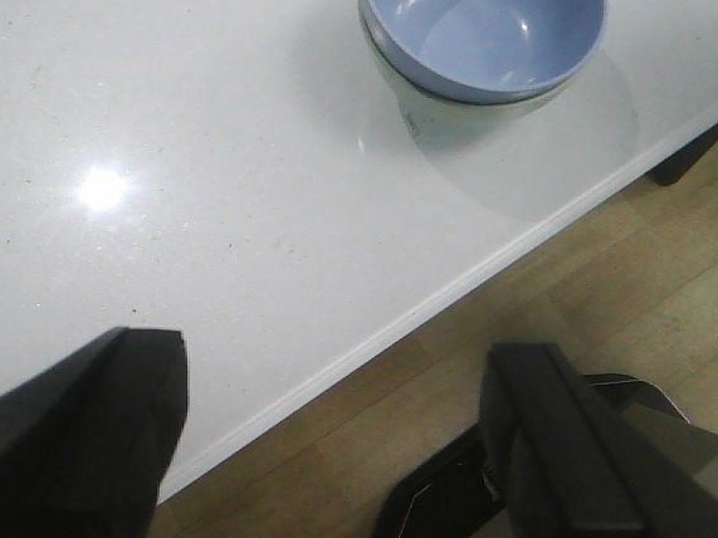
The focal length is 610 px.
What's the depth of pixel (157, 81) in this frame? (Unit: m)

Approximately 0.371 m.

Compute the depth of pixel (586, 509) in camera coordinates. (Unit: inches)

Maybe 2.9 in.

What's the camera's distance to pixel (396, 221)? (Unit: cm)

That's 34.7 cm.

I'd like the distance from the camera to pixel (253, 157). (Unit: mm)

Roughly 358 mm.

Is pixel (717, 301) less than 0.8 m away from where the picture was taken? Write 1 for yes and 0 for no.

0

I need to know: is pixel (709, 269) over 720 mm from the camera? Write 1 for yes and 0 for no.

1

